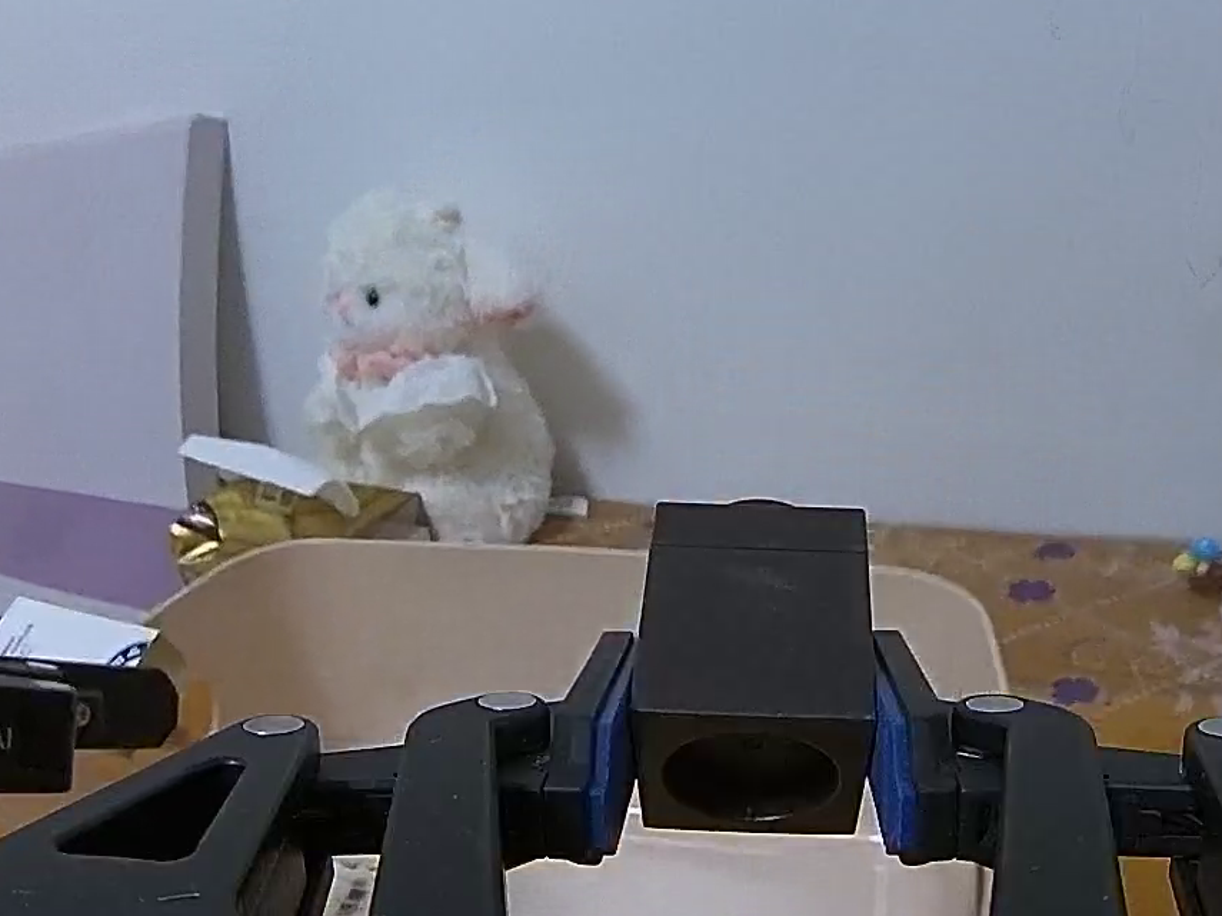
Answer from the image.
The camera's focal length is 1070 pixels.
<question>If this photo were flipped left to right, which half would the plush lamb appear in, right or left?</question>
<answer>right</answer>
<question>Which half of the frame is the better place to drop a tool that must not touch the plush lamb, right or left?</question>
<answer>right</answer>
